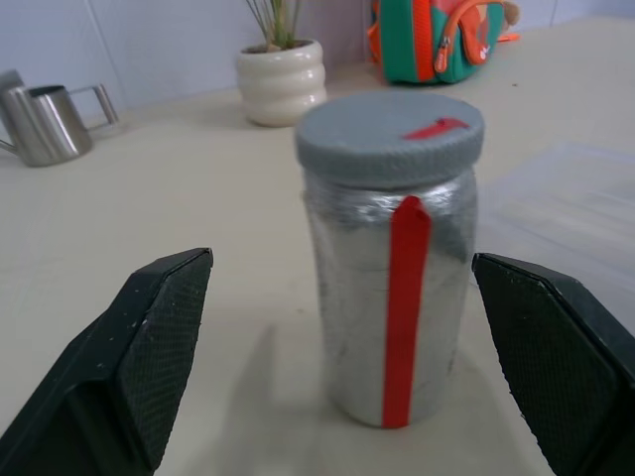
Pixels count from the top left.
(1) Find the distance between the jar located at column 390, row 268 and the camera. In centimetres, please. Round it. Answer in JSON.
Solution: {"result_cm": 9}
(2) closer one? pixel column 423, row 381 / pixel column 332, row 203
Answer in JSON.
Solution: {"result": "pixel column 332, row 203"}
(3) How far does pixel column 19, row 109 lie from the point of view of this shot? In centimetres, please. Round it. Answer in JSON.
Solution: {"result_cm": 37}
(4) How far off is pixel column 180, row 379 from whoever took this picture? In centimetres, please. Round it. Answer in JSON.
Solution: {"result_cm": 8}
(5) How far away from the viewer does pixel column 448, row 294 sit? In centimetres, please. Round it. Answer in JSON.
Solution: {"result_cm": 10}
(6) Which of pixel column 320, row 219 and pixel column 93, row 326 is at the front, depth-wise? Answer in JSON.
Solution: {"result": "pixel column 93, row 326"}
